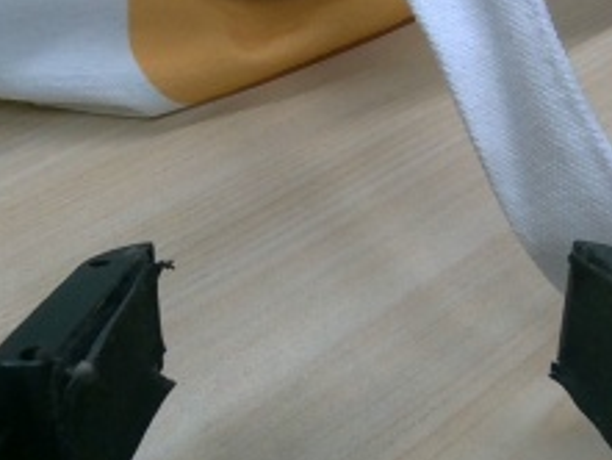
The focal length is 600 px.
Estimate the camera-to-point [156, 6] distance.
It's 171 millimeters away.
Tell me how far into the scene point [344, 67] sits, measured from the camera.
Approximately 189 millimeters.
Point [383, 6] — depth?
Its depth is about 191 millimeters.
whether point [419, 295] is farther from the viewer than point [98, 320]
Yes
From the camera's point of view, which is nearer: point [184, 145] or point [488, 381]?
Going with point [488, 381].
